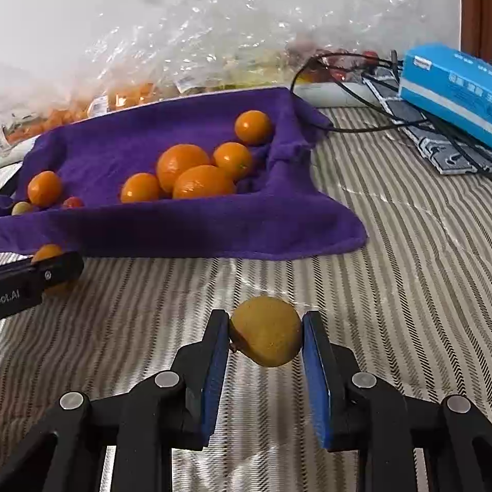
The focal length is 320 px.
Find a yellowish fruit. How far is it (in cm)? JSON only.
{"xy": [267, 330], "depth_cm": 10.9}
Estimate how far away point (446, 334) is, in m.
0.143
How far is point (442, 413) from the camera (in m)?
0.062
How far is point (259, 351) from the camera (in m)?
0.108
